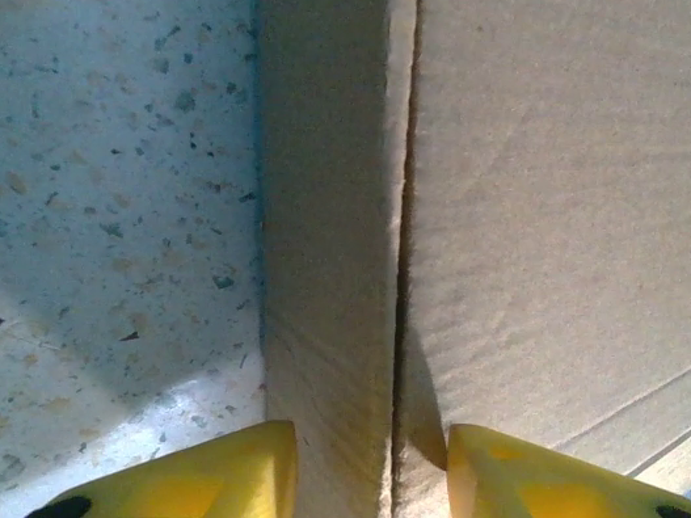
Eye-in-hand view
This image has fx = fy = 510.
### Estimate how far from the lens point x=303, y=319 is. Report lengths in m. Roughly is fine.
Estimated at 0.10 meters.

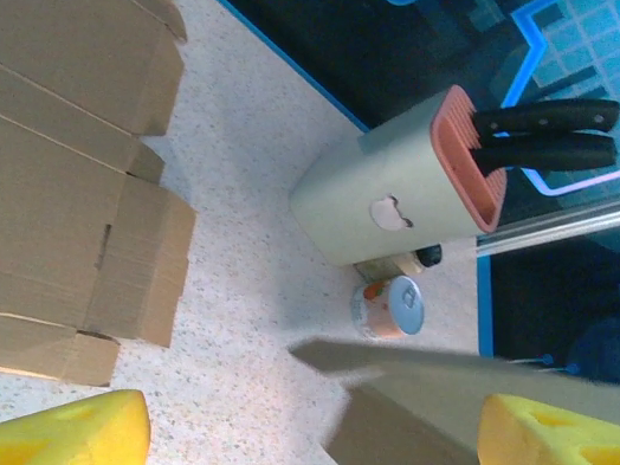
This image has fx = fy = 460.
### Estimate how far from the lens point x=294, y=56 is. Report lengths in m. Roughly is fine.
Estimated at 0.66 meters.

